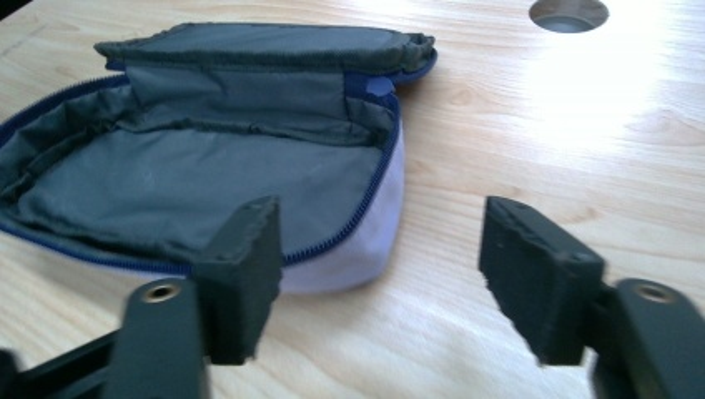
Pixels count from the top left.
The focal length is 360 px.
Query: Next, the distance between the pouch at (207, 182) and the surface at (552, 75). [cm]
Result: ~21.6 centimeters
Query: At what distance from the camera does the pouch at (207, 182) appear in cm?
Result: ~20.5 centimeters
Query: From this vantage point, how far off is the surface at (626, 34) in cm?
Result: ~23.0 centimeters
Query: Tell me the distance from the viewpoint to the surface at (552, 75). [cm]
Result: ~21.9 centimeters
